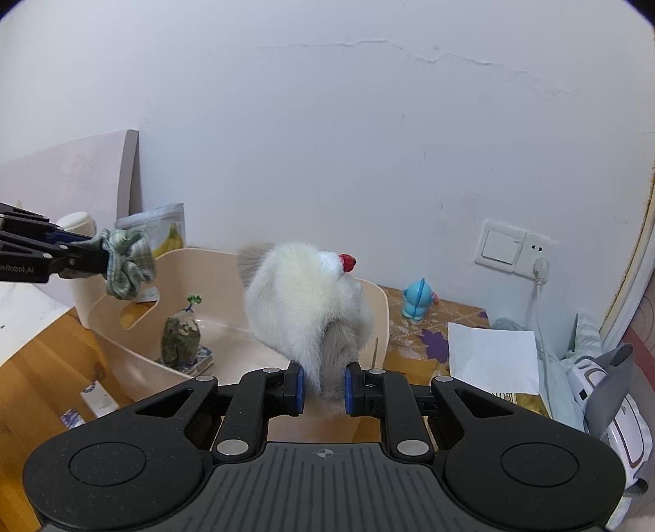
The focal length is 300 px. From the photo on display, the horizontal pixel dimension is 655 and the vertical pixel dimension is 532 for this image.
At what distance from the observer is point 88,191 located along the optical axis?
602mm

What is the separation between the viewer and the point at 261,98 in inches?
19.41

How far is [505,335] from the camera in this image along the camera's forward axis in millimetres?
321

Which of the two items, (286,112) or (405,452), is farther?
(286,112)

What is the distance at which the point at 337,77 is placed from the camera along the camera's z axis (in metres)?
0.45

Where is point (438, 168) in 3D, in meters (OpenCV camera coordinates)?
(0.197, -0.208, 0.482)

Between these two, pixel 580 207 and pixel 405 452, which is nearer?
pixel 405 452

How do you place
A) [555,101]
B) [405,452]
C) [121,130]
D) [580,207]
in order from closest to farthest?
[405,452] < [555,101] < [580,207] < [121,130]

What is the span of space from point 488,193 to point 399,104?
8.72 inches

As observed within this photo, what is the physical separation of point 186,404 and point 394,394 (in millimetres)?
58

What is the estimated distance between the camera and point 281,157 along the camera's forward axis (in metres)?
0.54

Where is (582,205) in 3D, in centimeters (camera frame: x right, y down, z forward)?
(50.0, -16.0, 42.1)

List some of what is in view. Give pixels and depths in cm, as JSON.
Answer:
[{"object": "small blue toy", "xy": [418, 298], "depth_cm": 48.8}, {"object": "white bottle", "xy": [78, 221], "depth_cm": 31.5}, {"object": "wall socket", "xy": [534, 255], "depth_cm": 49.4}, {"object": "banana pouch", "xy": [166, 229], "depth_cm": 45.8}, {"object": "bin", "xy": [111, 323], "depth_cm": 28.3}]

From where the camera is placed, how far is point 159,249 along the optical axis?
17.93 inches

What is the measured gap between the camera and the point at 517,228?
1.592ft

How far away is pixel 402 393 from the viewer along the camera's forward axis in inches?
3.29

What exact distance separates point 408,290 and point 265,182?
34.3cm
